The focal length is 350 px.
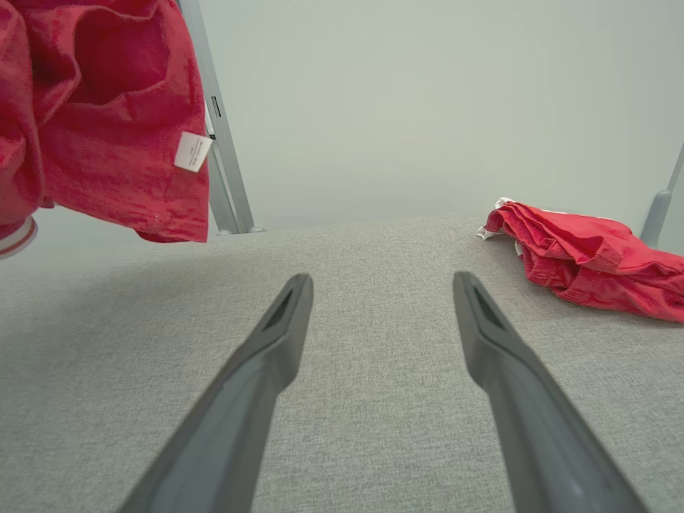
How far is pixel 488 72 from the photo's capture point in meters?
0.619

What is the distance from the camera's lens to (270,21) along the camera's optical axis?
580mm

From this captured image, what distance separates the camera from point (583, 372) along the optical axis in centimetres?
21.7

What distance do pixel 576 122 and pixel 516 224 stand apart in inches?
21.01

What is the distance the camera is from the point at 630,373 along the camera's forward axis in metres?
0.213

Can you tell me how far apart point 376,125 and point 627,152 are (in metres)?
0.542

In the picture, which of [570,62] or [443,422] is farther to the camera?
[570,62]

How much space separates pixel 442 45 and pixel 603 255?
52.6cm

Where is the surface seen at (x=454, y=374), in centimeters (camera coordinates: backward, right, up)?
(-22.5, 7.3, -7.7)

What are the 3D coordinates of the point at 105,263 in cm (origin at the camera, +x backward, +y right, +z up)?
(-40.7, -26.3, -0.8)

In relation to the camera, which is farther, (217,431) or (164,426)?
(164,426)

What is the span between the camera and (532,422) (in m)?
0.061

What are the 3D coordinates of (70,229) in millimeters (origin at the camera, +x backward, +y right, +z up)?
(-762, -566, 57)

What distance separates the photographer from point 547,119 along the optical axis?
659mm

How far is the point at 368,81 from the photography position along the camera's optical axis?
62.7 cm

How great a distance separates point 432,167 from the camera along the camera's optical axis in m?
0.706

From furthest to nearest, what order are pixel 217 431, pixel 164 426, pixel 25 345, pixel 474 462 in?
1. pixel 25 345
2. pixel 164 426
3. pixel 474 462
4. pixel 217 431

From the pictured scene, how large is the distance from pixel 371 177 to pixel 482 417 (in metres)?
0.578

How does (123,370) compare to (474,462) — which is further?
(123,370)

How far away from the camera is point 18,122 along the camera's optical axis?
193 mm

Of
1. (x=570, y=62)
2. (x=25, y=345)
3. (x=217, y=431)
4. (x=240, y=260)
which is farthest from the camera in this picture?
(x=570, y=62)

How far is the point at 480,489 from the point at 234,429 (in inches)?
6.33

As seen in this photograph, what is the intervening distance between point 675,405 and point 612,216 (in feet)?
2.430
